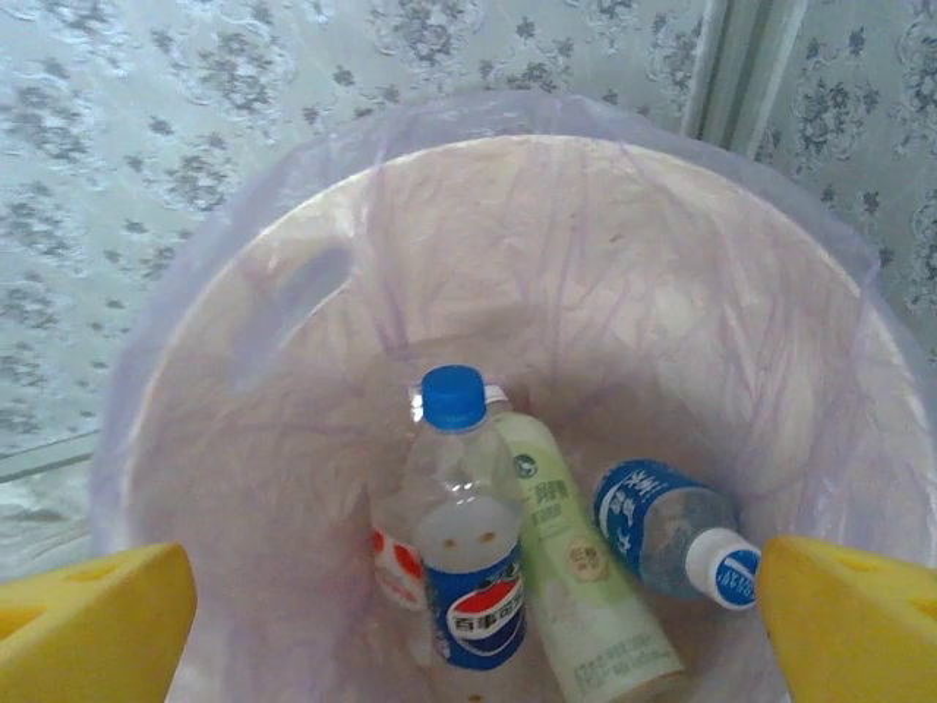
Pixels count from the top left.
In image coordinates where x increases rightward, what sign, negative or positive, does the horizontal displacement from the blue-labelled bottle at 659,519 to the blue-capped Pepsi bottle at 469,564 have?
Negative.

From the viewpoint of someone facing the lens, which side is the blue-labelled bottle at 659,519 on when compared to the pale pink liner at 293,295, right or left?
Left.

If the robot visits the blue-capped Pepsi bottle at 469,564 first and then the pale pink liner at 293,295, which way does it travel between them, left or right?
Left.

